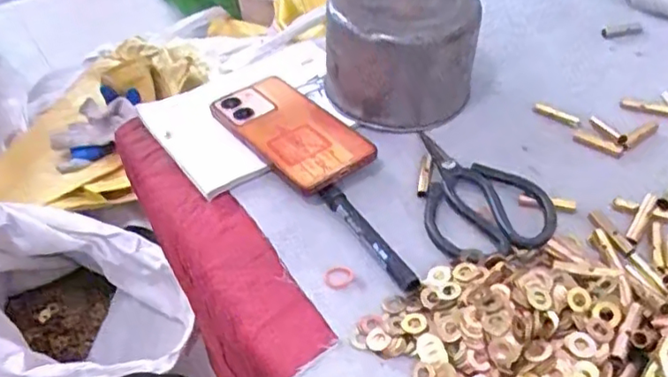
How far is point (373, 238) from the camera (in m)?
0.456
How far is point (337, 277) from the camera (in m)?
0.450
